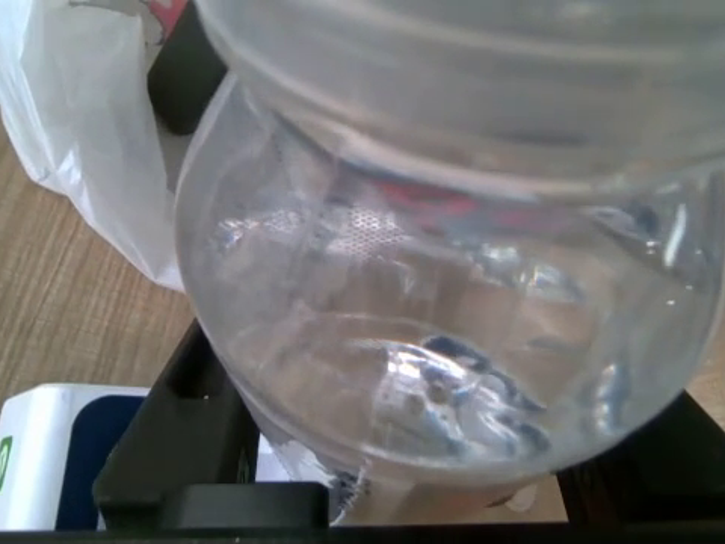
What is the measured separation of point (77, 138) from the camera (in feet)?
0.59

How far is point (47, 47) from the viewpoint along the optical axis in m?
0.17

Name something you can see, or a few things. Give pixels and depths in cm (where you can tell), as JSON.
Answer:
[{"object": "clear bottle", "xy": [470, 302]}, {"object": "shopping bag", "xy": [55, 129], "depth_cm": 17.2}, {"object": "white scanner", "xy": [43, 452], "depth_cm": 16.7}]

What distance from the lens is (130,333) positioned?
0.800 ft

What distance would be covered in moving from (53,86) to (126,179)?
0.181ft

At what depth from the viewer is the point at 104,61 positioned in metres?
0.24

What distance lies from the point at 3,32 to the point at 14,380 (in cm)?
14.0

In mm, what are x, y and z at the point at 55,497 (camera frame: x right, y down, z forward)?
(-102, 75, 160)

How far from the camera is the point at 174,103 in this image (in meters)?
0.27

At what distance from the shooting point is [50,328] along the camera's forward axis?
0.738 ft

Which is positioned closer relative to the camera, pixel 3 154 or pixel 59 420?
pixel 59 420

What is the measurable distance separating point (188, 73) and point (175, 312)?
0.12 metres

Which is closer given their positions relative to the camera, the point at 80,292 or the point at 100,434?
the point at 100,434

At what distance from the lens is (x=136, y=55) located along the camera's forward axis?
0.26 meters

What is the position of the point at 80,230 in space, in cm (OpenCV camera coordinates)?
(-14.5, -2.1, 25.0)

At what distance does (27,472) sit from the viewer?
0.17 meters
